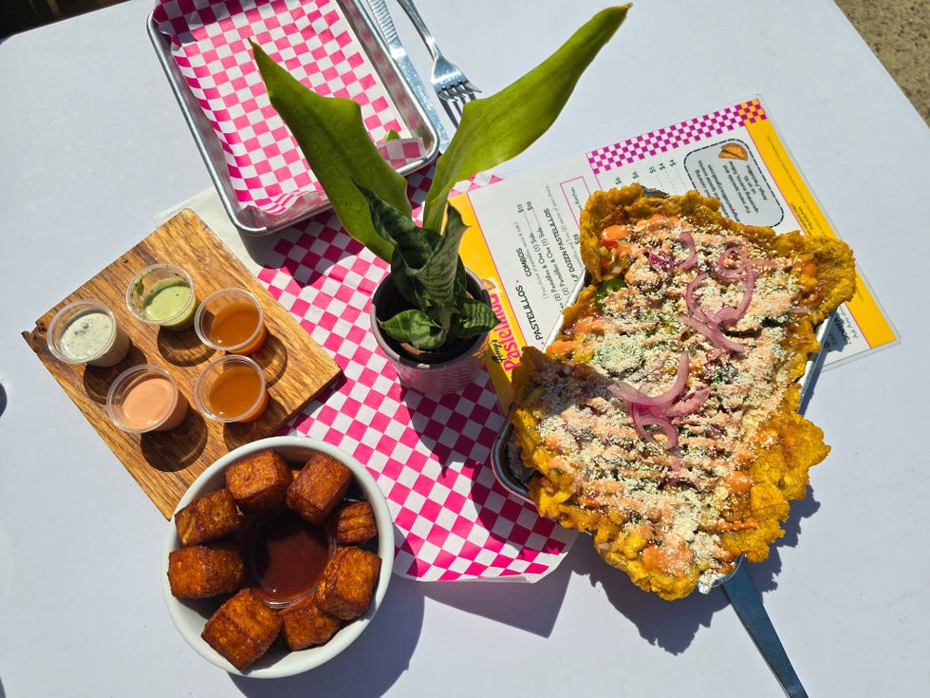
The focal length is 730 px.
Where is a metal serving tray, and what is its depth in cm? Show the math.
Pixel: (511, 450)
Edges: (491, 453), (829, 330)
Apparent size = √((829 - 491)² + (453 - 330)²) = 360 px
Real size ≈ 24.8 cm
Depth = focal length · real size / apparent size = 730 · 24.8 / 360 = 50.3 cm
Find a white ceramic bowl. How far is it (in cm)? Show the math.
Pixel: (203, 609)
Edges: (226, 669), (334, 447)
Apparent size = √((334 - 226)² + (669 - 447)²) = 247 px
Real size ≈ 15.8 cm
Depth = focal length · real size / apparent size = 730 · 15.8 / 247 = 46.7 cm
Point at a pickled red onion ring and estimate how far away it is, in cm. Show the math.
Pixel: (656, 399)
Edges: (615, 396), (687, 378)
Apparent size = √((687 - 615)² + (396 - 378)²) = 74 px
Real size ≈ 4.9 cm
Depth = focal length · real size / apparent size = 730 · 4.9 / 74 = 48.3 cm
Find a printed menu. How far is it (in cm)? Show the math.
Pixel: (667, 165)
Edges: (462, 245), (815, 199)
Apparent size = √((815 - 462)² + (245 - 199)²) = 356 px
Real size ≈ 29.6 cm
Depth = focal length · real size / apparent size = 730 · 29.6 / 356 = 60.7 cm
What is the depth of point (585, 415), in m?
0.473
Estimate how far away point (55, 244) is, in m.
0.609
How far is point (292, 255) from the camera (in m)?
0.594
